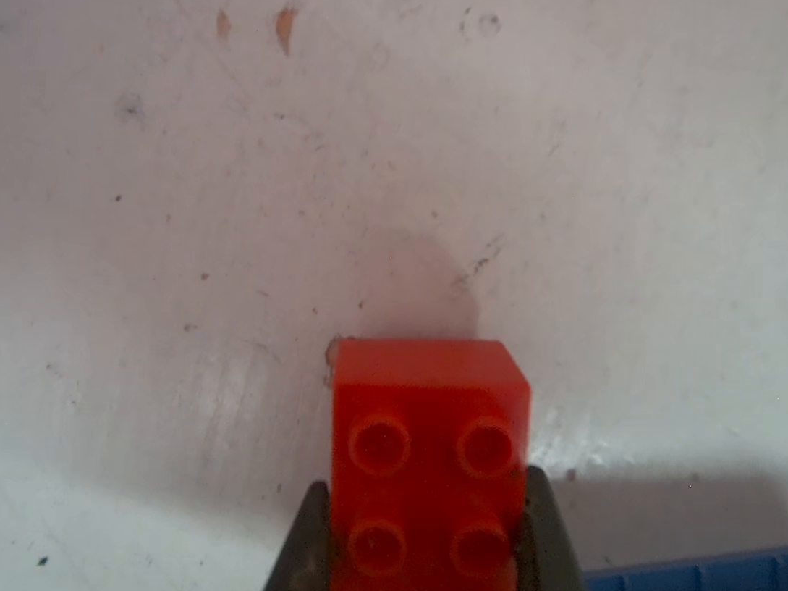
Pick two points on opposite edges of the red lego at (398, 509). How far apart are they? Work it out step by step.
Physical size ≈ 3.0 cm
Opposite edges: (331, 508), (521, 513)
Size in pixels = sqrt((521 - 331)^2 + (513 - 508)^2) = 190 px
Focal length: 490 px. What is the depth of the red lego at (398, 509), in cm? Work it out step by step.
Distance = focal length * physical size / size in pixels = 490 * 3.0 / 190 = 7.7 cm
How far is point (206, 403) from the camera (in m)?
0.105
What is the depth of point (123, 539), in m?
0.109
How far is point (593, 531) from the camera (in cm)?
10.4
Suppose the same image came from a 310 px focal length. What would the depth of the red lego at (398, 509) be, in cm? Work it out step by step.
Distance = focal length * physical size / size in pixels = 310 * 3.0 / 190 = 4.9 cm
